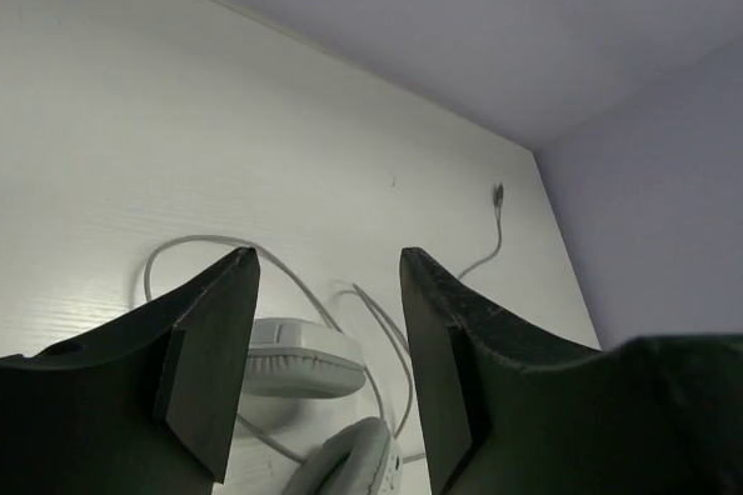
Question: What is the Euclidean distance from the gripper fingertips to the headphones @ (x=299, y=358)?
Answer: roughly 22.2 cm

